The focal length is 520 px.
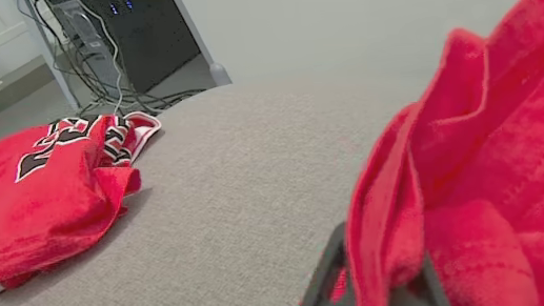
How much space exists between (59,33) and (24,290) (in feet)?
5.613

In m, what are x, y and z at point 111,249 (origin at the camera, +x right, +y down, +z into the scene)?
(-0.107, 0.066, 0.372)

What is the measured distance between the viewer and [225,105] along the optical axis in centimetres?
55.1

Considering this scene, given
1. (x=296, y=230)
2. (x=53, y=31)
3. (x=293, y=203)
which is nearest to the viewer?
(x=296, y=230)

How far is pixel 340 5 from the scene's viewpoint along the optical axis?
0.805m

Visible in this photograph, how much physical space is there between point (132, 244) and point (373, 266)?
307 millimetres

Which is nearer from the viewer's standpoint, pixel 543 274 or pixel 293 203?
pixel 543 274

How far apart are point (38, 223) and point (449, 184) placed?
32.4 centimetres

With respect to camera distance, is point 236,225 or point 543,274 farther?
point 236,225

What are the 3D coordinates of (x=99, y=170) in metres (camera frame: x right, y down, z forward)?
(-0.126, 0.015, 0.416)

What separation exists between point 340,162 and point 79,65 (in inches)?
70.14

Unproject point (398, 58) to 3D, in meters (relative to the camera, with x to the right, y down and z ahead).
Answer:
(0.190, -0.144, 0.784)

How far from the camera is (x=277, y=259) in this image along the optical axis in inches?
11.16

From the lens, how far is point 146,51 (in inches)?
75.49

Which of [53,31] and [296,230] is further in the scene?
[53,31]

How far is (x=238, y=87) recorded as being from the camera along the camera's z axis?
604mm

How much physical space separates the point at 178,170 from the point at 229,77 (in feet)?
2.283

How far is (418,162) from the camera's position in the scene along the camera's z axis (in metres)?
0.108

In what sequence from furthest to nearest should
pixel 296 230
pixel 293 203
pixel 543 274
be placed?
pixel 293 203, pixel 296 230, pixel 543 274

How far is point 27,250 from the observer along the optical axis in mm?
359

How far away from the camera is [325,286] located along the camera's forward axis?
0.085 m

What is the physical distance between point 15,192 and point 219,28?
66.8cm

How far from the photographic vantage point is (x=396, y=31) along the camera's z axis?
2.487 ft
